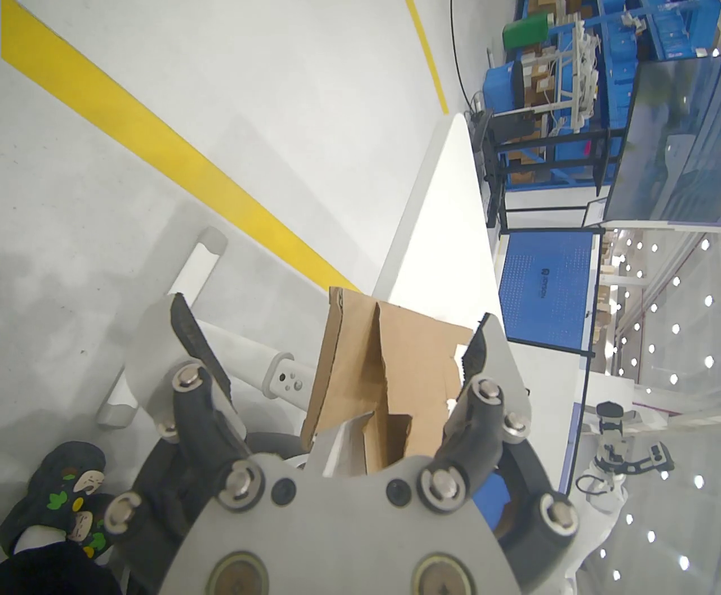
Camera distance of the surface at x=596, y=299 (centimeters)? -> The surface at x=596, y=299 sits about 289.6cm away.
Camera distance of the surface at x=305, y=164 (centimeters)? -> The surface at x=305, y=164 sits about 88.9cm away.
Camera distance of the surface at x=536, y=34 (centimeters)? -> The surface at x=536, y=34 sits about 275.5cm away.
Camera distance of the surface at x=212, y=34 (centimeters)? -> The surface at x=212, y=34 sits about 59.8cm away.
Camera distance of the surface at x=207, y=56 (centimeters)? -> The surface at x=207, y=56 sits about 60.1cm away.
